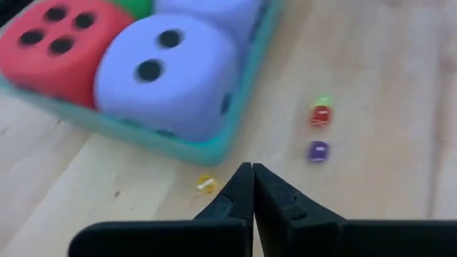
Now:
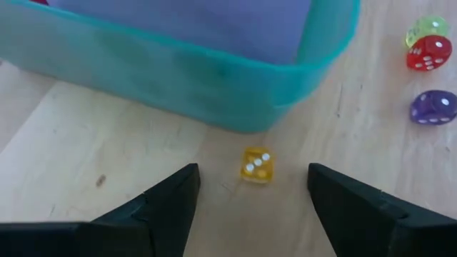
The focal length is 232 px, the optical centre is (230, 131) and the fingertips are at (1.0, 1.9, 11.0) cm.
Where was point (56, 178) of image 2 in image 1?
[89, 195]
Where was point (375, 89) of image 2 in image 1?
[287, 140]
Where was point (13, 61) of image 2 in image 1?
[65, 119]
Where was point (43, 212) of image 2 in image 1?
[82, 215]
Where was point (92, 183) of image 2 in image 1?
[112, 196]
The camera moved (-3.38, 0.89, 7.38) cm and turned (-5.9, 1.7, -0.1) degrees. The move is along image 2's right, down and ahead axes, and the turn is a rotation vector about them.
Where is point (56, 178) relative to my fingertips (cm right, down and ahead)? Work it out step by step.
Match in image 1: (89, 195)
Lens distortion: small
With the camera's turn undone = (89, 195) rotated by (5.9, -1.7, 0.1) degrees = (83, 171)
Parallax in x = 83 - 56 = 27 px
Pixels from centre = 83 - 230 = -147 px
Depth = (focal length * move right - pixels from centre * move ahead) / parallax = (232 * (-3.38) - (-147) * 7.38) / 27 = (-784.16 - (-1084.86)) / 27 = 300.7 / 27 = 11.1 cm
Right of the camera: about -8.5 cm
Down from the camera: about 2.3 cm
From the fingertips = (right, down, depth) - fingertips = (-8.5, 2.3, 11.1) - (1.0, 1.9, 11.0) = (-9.5, 0.4, 0.1) cm
Between the fingers? no
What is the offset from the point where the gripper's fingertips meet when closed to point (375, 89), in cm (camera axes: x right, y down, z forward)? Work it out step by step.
Match in image 1: (287, 140)
Lens distortion: small
With the camera's turn undone = (287, 140) rotated by (5.9, -1.7, 0.1) degrees = (280, 116)
Parallax in x = 280 - 375 = -95 px
Pixels from centre = 280 - 230 = 50 px
Depth = (focal length * move right - pixels from centre * move ahead) / parallax = (232 * (-3.38) - 50 * 7.38) / (-95) = (-784.16 - 369) / (-95) = -1153.16 / (-95) = 12.1 cm
Right of the camera = (x - centre x) * depth / focal length = (375 - 230) * 12.1 / 232 = 7.6 cm
Down from the camera = (y - centre y) * depth / focal length = (89 - 131) * 12.1 / 232 = -2.2 cm
From the fingertips = (right, down, depth) - fingertips = (7.6, -2.2, 12.1) - (1.0, 1.9, 11.0) = (6.6, -4.1, 1.1) cm
Between the fingers? no
